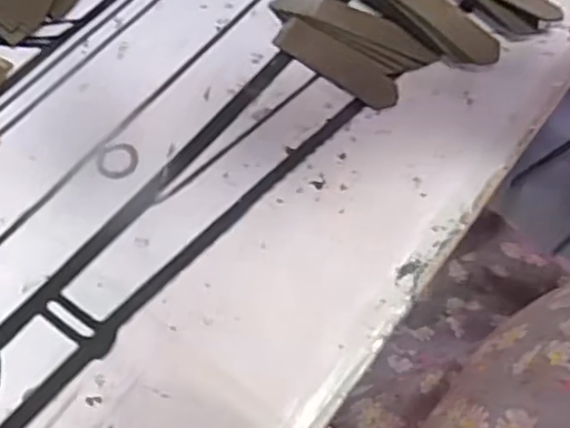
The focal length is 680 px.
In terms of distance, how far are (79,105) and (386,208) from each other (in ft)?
0.79

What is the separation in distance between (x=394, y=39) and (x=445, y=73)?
0.05 metres

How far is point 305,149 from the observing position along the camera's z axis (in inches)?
19.60

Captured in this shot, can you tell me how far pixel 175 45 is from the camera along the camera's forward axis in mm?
529

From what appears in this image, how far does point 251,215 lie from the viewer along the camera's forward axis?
18.41 inches

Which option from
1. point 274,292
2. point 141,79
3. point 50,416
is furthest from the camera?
point 141,79

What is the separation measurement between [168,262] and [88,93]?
0.15 meters

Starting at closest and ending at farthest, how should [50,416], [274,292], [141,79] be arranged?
1. [50,416]
2. [274,292]
3. [141,79]

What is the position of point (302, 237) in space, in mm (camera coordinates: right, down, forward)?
(11, 16, 467)

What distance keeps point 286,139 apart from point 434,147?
0.352 feet

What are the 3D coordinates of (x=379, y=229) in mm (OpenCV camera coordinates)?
(64, 10, 475)

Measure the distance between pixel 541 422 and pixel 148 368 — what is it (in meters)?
0.23

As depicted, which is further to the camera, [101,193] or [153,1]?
[153,1]

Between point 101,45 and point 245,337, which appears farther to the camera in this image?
point 101,45

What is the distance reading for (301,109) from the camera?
509 millimetres

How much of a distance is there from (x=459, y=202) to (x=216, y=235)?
0.17 m

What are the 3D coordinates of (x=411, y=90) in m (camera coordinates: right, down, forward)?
(0.095, -0.093, 0.522)

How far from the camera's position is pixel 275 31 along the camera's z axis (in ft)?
1.76

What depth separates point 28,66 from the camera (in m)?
0.52

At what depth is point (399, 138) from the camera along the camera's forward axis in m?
0.51

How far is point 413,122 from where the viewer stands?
51.4cm

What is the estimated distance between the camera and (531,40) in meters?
0.55
